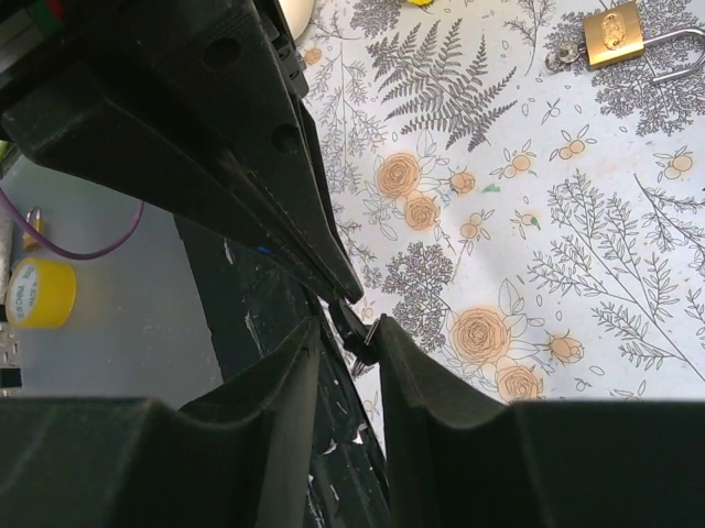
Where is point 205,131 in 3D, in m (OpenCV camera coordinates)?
(-0.037, -0.034, 0.107)

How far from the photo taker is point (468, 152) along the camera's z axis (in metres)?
0.332

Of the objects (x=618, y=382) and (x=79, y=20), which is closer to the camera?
(x=79, y=20)

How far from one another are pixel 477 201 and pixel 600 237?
8.6 centimetres

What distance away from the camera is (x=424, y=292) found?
331mm

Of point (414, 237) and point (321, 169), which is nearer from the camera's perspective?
point (321, 169)

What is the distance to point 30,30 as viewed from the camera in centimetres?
8.0

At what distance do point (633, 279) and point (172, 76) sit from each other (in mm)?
278

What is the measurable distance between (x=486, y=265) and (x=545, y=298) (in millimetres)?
46

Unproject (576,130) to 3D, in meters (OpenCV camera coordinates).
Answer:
(0.154, -0.095, 0.295)

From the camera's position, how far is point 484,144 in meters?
0.327

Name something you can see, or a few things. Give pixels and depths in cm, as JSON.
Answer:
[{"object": "brass padlock", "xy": [617, 34], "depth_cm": 28.3}]

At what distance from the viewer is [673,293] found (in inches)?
9.94

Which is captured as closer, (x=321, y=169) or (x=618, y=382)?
(x=321, y=169)

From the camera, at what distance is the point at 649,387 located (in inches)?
9.86

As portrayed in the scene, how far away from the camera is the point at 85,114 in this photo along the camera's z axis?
3.21 inches

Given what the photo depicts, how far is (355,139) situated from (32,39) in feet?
1.067

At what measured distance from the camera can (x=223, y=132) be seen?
0.105 m
